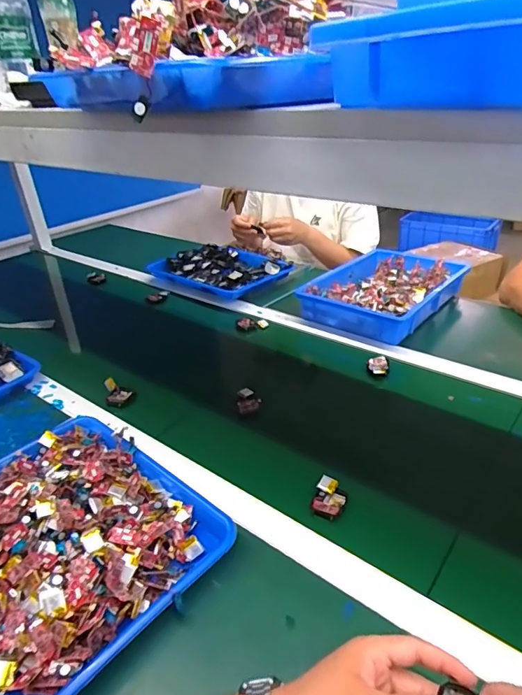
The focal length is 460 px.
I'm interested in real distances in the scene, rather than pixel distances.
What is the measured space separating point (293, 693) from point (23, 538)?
279mm

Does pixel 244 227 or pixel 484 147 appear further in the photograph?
pixel 244 227

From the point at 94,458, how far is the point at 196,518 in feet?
0.48

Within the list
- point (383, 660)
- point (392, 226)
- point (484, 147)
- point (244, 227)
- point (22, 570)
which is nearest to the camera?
point (484, 147)

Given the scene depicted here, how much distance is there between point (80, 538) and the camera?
1.496 feet

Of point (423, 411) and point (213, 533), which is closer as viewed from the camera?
point (213, 533)

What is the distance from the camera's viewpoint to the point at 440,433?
76.7cm

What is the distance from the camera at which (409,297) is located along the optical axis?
2.931 ft

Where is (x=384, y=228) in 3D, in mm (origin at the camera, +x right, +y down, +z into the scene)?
(748, -715, 2767)

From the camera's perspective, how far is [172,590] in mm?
425

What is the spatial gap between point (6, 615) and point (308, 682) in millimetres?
268

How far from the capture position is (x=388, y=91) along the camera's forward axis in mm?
265

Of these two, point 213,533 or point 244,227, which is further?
point 244,227

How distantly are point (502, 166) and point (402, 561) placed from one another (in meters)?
0.42

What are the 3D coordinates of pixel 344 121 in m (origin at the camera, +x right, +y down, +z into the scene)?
(0.053, -0.141, 0.291)

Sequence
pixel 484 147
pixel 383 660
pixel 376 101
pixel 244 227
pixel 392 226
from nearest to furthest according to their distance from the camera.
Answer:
pixel 484 147
pixel 376 101
pixel 383 660
pixel 244 227
pixel 392 226

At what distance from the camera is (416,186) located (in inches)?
11.06

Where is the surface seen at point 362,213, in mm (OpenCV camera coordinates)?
(262, -343, 1187)

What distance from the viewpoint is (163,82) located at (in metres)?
0.29

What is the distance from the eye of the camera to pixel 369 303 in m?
0.93

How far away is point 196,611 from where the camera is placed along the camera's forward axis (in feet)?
1.41

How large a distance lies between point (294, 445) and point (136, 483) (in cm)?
29.9

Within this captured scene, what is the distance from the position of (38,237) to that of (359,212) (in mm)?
914
